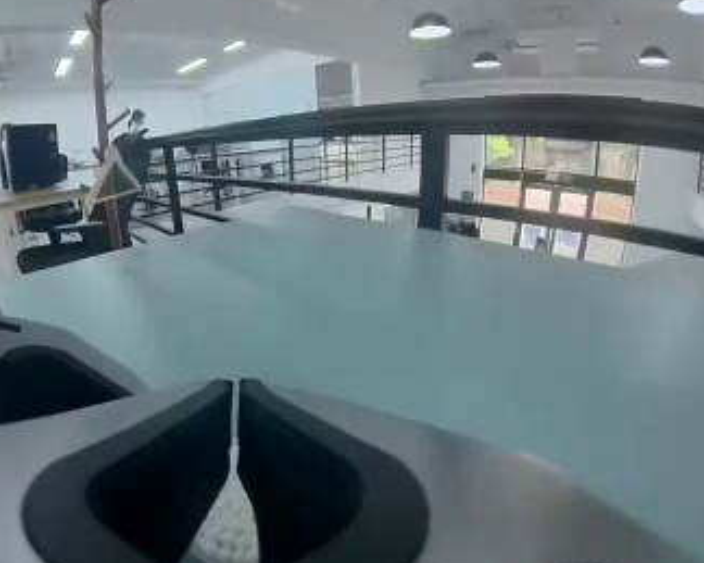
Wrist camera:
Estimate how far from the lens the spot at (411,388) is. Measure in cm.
31.3
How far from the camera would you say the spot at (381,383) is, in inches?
12.4
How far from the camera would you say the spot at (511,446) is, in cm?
25.4
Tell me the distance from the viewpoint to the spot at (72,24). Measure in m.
1.833
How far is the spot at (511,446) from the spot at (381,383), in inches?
4.8
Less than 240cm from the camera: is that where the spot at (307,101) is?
No.
